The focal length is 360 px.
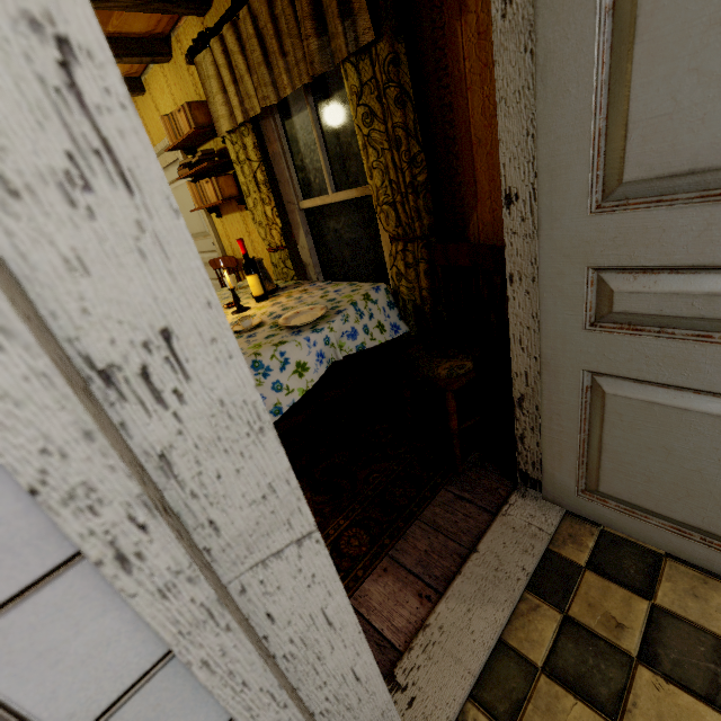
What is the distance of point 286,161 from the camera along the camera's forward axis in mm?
2771

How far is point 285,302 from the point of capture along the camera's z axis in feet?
8.46

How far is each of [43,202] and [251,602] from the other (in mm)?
511

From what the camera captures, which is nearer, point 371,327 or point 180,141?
point 371,327

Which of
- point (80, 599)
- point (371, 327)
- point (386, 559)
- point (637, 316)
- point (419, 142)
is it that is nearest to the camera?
point (80, 599)

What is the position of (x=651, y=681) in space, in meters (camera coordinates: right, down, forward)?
(0.88, 0.97, 1.09)

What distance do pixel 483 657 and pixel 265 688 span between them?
1.09 metres

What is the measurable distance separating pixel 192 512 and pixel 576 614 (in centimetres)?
149

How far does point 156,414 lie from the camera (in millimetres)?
367

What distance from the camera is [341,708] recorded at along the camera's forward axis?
0.69 m

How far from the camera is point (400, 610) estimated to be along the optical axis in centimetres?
144

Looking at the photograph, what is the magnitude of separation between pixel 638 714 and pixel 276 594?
1262 millimetres

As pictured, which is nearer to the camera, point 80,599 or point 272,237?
point 80,599

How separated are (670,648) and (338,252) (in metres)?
2.77

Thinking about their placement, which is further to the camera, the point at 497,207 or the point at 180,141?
the point at 180,141

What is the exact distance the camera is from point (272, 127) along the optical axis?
267 cm

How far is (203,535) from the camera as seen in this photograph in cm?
43

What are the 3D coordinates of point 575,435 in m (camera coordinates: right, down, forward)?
(0.83, 0.29, 1.40)

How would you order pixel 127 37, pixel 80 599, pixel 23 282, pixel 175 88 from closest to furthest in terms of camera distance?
pixel 23 282 → pixel 80 599 → pixel 127 37 → pixel 175 88

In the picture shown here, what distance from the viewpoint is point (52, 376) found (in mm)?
265

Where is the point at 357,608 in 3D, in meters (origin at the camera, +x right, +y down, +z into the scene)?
(-0.01, 1.02, 1.48)

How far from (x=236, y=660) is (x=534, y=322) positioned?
1.30m

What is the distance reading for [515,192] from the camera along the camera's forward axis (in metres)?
1.16
